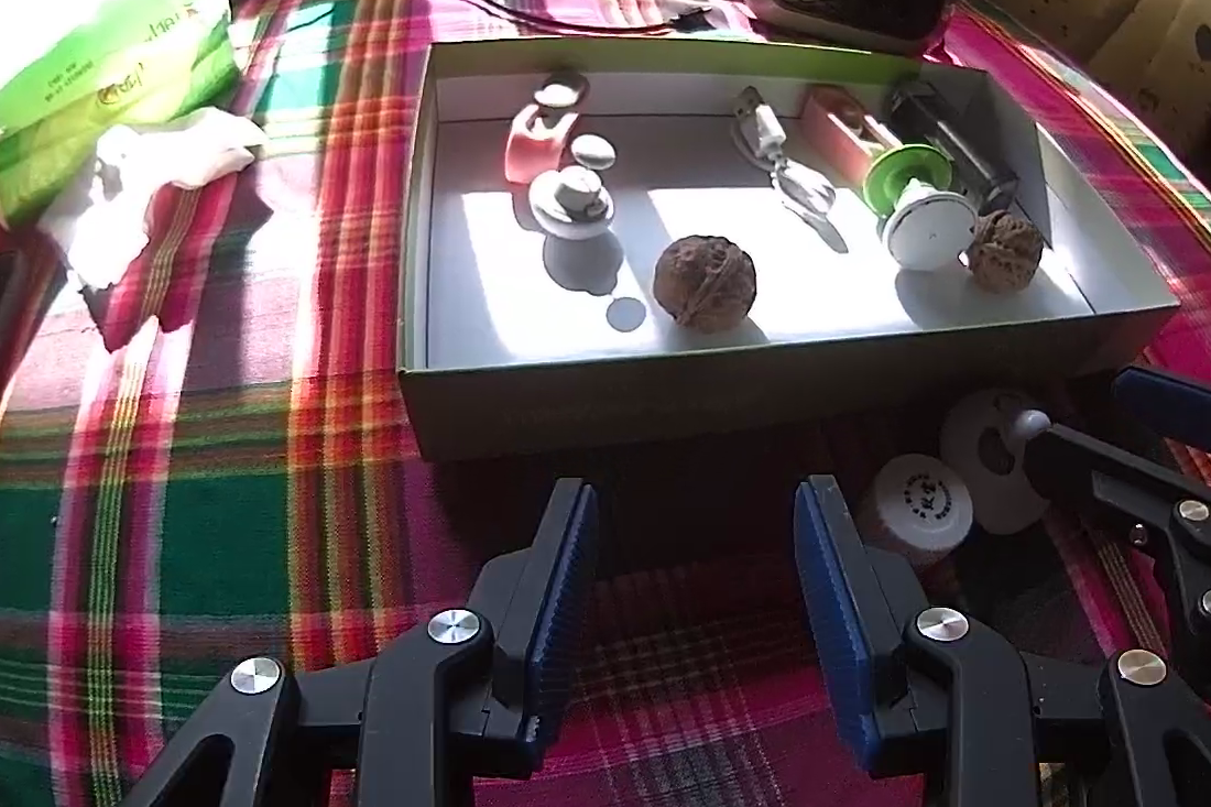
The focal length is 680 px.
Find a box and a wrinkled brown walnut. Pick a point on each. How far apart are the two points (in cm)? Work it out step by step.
Box: pixel (531, 341), depth ≈ 18.1 cm
Wrinkled brown walnut: pixel (702, 282), depth ≈ 17.6 cm
Difference in the image plane ≈ 4.9 cm
Depth difference = 18.1 − 17.6 = 0.5 cm
Total distance = √(difference in the image plane² + depth difference²) = √(4.9² + 0.5²) = 4.9 cm
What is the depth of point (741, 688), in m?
0.133
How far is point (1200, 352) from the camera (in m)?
0.238
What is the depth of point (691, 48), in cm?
24.5
